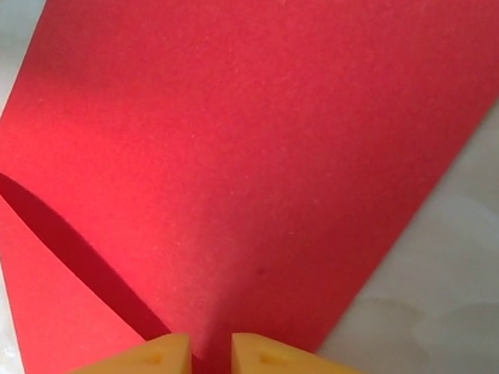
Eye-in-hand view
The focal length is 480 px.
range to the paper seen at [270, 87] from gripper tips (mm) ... 54
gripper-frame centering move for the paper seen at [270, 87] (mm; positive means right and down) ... (11, -48)
